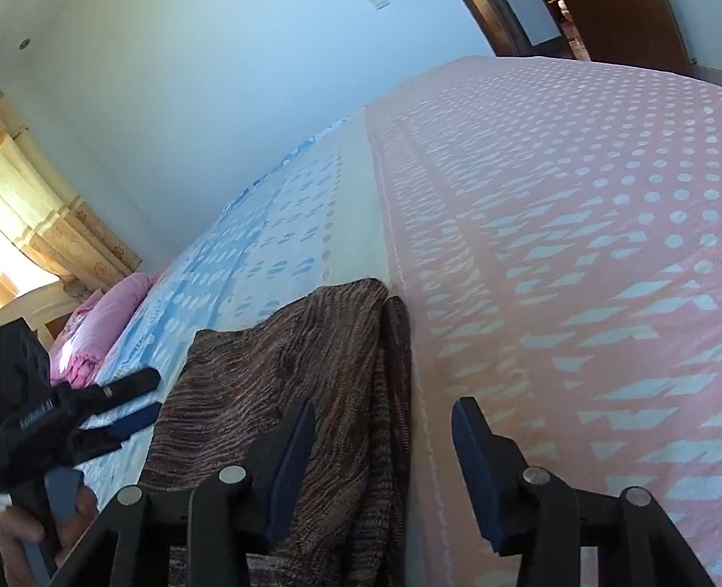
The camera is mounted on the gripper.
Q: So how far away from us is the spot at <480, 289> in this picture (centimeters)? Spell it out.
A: Nineteen centimetres
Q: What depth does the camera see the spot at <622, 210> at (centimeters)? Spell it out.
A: Sixteen centimetres
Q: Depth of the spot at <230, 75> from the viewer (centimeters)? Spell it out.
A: One hundred seventy-eight centimetres
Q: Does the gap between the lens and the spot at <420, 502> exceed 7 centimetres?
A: Yes
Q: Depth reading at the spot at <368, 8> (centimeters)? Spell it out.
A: One hundred fifty-seven centimetres
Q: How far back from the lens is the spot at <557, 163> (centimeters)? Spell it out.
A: Twenty-two centimetres
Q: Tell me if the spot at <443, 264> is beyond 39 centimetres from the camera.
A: No
